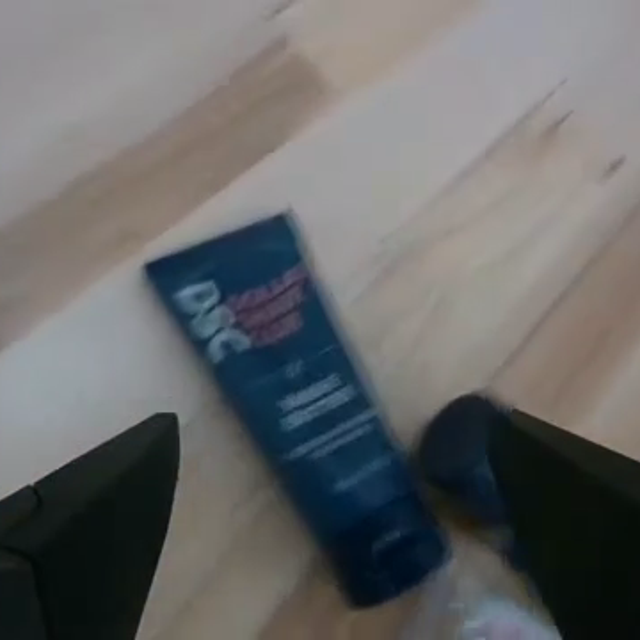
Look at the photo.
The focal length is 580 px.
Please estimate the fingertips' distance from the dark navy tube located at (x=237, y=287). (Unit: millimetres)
The gap is 56mm.
